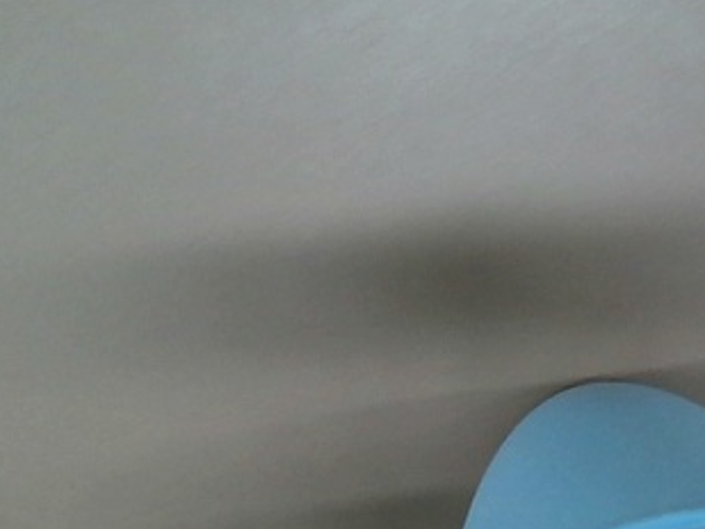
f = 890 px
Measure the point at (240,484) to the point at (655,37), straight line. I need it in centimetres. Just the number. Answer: 14.8
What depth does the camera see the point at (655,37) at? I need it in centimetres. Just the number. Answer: 19.2
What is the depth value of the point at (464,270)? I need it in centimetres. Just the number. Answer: 20.9
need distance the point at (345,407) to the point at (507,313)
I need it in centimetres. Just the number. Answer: 4.7
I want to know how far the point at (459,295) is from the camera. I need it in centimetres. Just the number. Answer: 21.1
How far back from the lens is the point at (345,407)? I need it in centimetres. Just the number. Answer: 22.1
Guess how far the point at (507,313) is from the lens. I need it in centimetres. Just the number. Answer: 20.9
